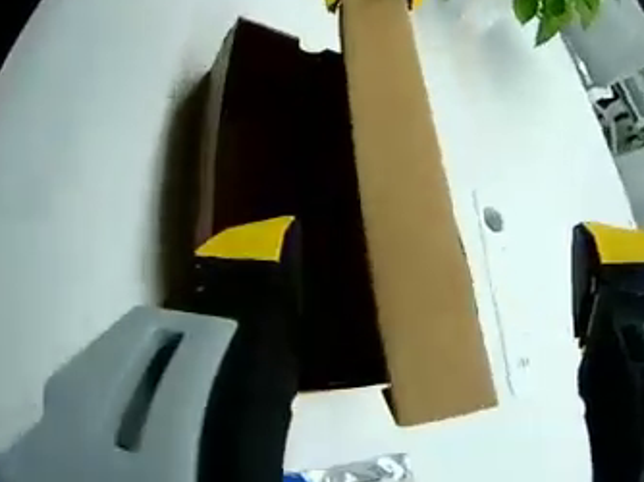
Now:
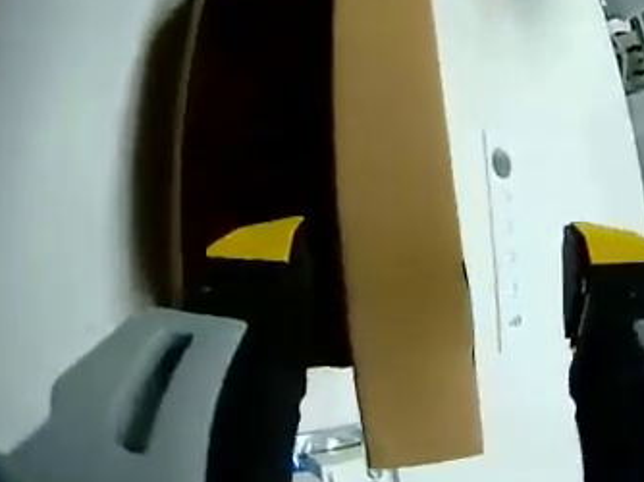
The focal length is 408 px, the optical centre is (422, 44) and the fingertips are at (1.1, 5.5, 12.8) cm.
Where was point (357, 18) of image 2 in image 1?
[365, 69]
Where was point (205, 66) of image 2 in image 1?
[229, 132]
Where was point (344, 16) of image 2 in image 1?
[354, 69]
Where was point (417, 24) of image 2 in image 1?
[412, 73]
